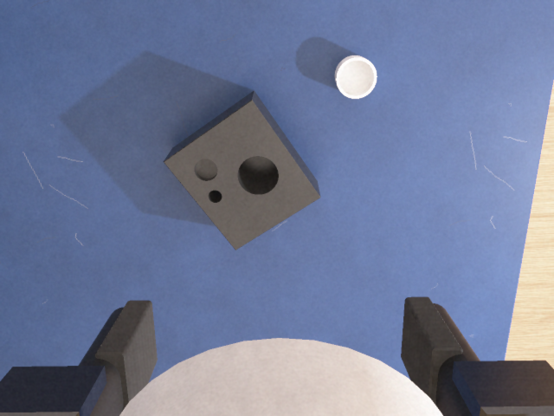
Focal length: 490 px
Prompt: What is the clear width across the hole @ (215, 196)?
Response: 1.1 centimetres

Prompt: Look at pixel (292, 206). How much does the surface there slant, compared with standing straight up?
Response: 90°

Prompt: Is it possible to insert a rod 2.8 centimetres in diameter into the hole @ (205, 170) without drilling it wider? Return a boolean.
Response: false

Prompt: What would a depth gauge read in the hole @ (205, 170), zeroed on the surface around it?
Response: 0.6 centimetres

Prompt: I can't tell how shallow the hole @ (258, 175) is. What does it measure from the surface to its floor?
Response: 3.3 centimetres

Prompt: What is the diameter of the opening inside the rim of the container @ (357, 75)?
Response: 2.7 centimetres

